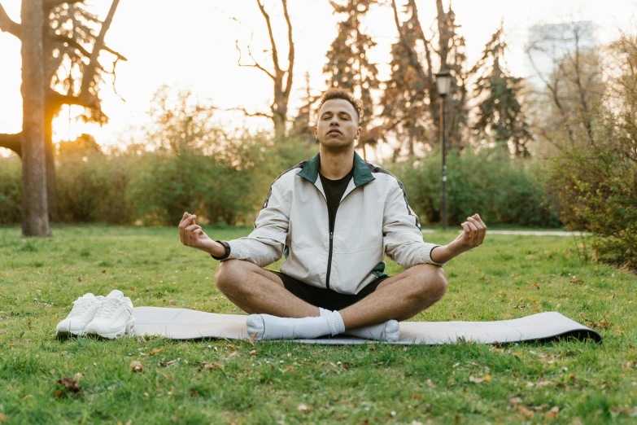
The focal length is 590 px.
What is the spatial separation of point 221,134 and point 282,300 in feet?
51.7

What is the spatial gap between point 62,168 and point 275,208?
18.0 metres

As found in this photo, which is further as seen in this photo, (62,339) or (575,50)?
(575,50)

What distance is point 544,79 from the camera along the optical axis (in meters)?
27.9

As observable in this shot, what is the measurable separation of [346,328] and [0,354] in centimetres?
199

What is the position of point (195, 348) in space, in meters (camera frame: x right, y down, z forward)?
(-0.73, 0.81, 3.48)

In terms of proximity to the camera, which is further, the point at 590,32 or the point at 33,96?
the point at 590,32

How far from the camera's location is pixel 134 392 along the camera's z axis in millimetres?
2662

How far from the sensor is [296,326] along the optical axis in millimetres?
3619

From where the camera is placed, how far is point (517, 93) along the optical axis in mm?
30000

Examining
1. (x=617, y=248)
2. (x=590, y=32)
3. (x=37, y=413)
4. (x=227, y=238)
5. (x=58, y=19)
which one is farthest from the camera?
(x=590, y=32)

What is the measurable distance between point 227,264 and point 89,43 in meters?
17.8

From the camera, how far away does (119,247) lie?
10.1 meters

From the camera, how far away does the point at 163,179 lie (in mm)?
18172

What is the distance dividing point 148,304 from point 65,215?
16.5 metres

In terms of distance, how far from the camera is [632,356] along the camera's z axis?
3240 millimetres

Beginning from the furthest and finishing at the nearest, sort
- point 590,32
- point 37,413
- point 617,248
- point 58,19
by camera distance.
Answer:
point 590,32 > point 58,19 > point 617,248 > point 37,413

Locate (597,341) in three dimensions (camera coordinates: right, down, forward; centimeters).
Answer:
(171, 79, 358)

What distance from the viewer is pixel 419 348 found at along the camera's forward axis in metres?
3.43

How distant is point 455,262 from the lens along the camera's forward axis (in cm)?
874

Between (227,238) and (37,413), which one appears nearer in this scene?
(37,413)

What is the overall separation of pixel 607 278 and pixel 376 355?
178 inches

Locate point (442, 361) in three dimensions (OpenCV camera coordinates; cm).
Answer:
(67, 80, 315)
